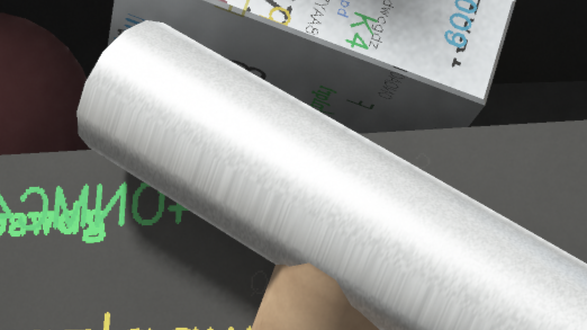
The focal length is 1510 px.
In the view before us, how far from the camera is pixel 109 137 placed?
27.0 centimetres

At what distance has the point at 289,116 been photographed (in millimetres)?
260

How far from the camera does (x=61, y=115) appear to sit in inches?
15.34

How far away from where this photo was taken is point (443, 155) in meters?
0.271

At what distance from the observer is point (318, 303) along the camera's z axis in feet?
0.833

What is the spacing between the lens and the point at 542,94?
0.539 meters

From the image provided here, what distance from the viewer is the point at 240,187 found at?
0.257 meters

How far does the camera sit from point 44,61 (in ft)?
1.279
